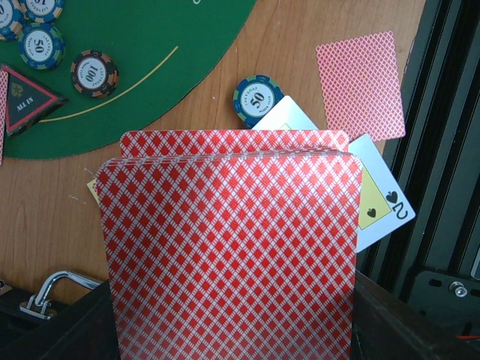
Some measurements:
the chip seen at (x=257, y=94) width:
38 mm.
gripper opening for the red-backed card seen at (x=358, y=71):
63 mm.
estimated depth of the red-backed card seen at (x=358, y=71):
245 mm.
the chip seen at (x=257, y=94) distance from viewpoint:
236 mm.
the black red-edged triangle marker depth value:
265 mm.
